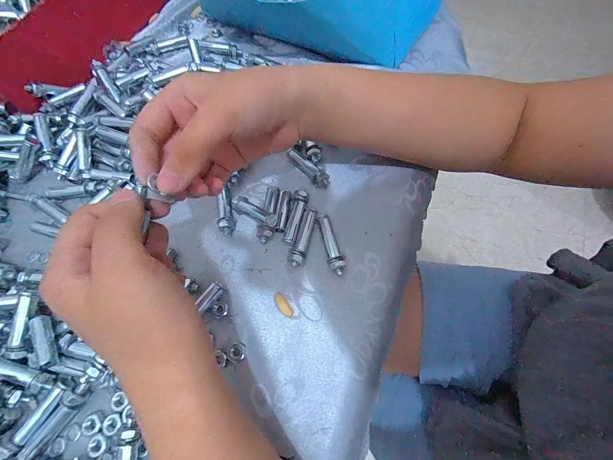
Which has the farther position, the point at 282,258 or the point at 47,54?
the point at 47,54

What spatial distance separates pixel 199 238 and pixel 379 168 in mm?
183

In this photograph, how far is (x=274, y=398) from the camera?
0.20m

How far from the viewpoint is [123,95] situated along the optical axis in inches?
12.14

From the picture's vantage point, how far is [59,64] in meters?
0.32

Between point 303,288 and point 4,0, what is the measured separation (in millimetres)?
457

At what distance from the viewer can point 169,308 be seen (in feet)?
0.39

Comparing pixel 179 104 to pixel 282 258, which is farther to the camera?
pixel 282 258

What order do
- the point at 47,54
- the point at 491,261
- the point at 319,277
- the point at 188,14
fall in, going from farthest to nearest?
the point at 491,261 > the point at 188,14 > the point at 47,54 > the point at 319,277

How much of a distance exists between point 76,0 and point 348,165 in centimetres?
38.0

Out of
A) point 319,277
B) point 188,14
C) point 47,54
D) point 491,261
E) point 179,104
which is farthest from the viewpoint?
point 491,261

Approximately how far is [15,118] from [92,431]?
0.32 metres

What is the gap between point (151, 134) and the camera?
16.9 cm

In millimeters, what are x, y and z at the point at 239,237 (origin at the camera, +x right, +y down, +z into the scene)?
(-61, 7, 246)

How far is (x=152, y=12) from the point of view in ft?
1.27

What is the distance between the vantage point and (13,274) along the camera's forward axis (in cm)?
23.0

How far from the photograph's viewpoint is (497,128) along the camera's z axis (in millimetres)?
229

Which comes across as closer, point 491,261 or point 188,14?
point 188,14

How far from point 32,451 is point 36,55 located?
1.263 ft

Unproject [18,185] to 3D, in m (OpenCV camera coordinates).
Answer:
(-0.299, -0.046, 0.281)

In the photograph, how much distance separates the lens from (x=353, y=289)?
0.22 metres

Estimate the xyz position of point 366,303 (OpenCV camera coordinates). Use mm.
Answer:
(48, 59, 217)

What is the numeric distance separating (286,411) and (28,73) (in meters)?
0.44
